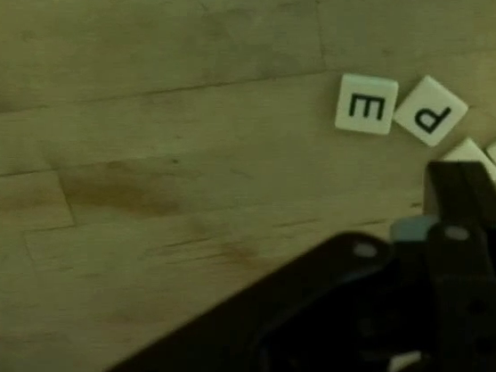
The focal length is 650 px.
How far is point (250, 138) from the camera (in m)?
0.22
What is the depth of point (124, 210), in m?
0.23
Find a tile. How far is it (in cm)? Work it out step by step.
Position in the image: (430, 111)
Edge pixels: (413, 134), (447, 90)
Size in the image = √((447 - 413)² + (134 - 90)²) = 56 px
True size ≈ 1.9 cm
Depth = focal length · true size / size in the image = 650 · 1.9 / 56 = 22.1 cm
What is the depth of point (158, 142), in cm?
22.4
